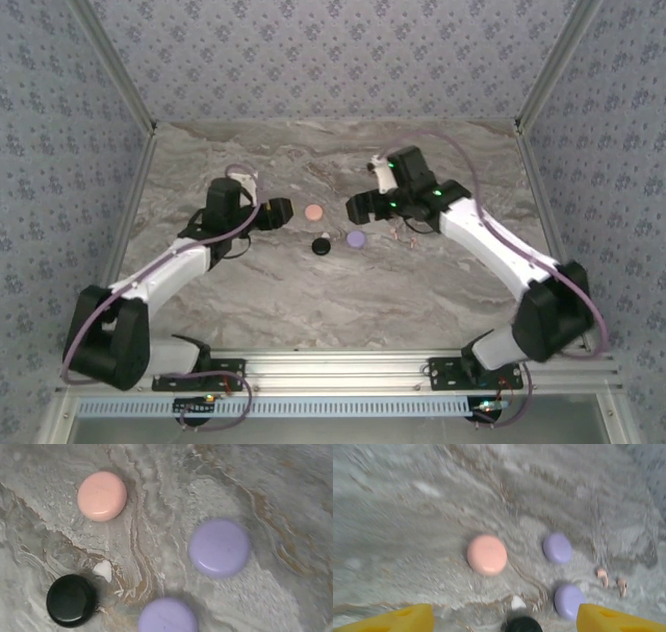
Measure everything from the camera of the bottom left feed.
Would the black round disc seen at (71,600) make it through a 0.1 m-wide passage? Yes or no?
Yes.
I want to know how far the pink disc seen at (102,496) is from the camera. Use a full sentence.
The pink disc seen at (102,496) appears at a camera distance of 0.289 m.
